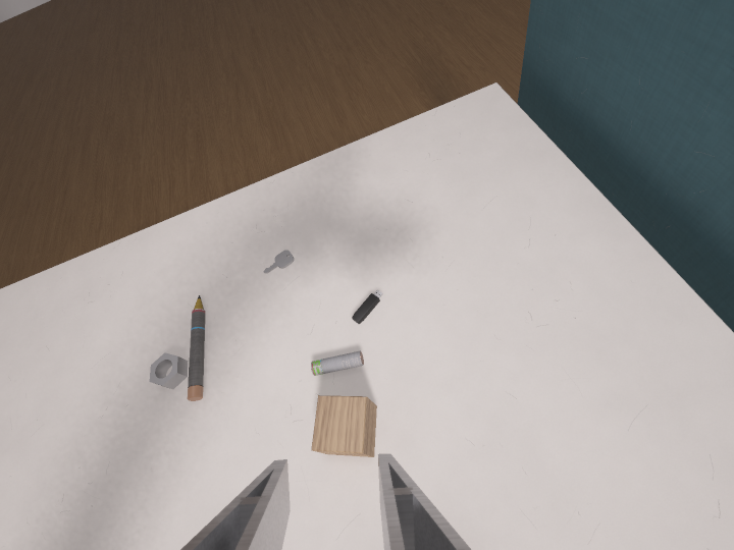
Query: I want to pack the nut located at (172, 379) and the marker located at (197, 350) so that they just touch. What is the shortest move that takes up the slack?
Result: Approx. 0.8 centimeters.
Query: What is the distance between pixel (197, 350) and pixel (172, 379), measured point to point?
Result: Approx. 3.6 centimeters.
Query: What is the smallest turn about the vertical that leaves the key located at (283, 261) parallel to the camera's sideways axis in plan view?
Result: Approx. 32 deg.
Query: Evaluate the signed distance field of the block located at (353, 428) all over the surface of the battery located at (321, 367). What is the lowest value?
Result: Approx. 2.9 centimeters.
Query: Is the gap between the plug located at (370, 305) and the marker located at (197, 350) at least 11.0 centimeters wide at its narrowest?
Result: Yes.
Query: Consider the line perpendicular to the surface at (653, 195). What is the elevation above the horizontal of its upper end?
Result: Approx. 0 deg.
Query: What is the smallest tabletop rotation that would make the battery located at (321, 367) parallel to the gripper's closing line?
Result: Approx. 5 deg.
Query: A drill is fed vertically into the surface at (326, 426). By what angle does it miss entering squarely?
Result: Approx. 0 deg.
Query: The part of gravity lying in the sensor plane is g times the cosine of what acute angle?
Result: Approx. 58 deg.
